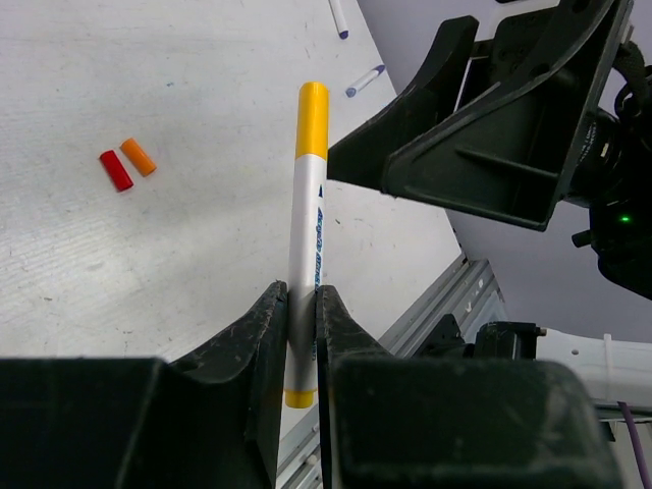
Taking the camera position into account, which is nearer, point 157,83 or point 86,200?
point 86,200

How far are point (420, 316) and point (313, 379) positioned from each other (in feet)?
1.483

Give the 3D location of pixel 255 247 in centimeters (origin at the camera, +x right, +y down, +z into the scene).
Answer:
(-6.2, -0.1, 39.6)

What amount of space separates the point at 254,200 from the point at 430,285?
1.074ft

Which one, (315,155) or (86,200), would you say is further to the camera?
(86,200)

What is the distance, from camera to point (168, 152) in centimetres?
35.3

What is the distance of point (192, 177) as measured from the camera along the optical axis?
1.192ft

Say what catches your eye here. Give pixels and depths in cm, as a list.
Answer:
- white pen barrel (305, 235): 14.5 cm

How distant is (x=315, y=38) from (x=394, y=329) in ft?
1.337

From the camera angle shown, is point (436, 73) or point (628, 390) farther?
point (628, 390)

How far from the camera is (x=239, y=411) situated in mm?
62

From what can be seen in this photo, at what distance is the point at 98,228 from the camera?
298 mm

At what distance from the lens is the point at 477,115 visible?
15.4 cm

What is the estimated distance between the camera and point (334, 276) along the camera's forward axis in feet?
1.526

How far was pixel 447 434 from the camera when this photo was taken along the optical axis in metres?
0.031

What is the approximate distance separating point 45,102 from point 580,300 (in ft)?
2.585

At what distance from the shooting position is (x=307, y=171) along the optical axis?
0.149m

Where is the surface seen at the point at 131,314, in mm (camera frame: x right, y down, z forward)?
(-142, 50, 302)
